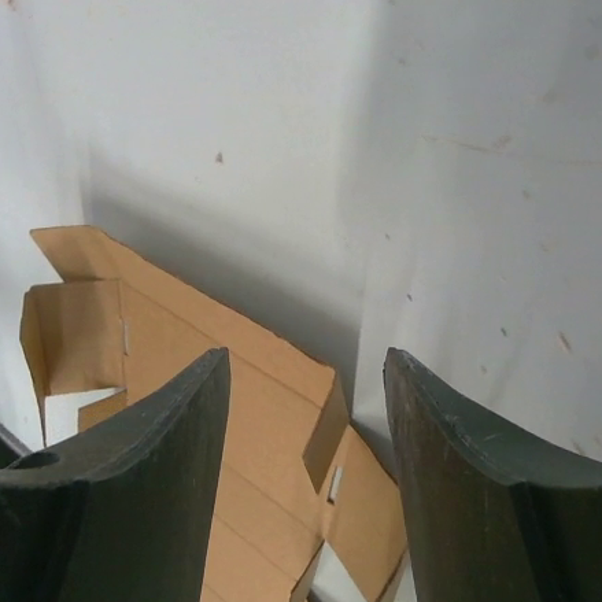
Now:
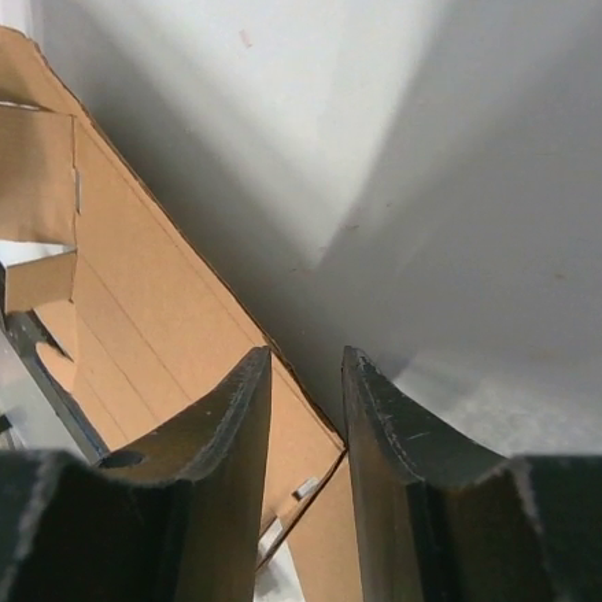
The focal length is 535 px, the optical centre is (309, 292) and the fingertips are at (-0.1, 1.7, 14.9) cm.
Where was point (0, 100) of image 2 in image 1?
[70, 282]
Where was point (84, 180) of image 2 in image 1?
[129, 324]
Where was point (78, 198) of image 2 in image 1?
[125, 342]
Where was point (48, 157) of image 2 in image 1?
[102, 315]
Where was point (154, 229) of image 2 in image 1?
[186, 331]
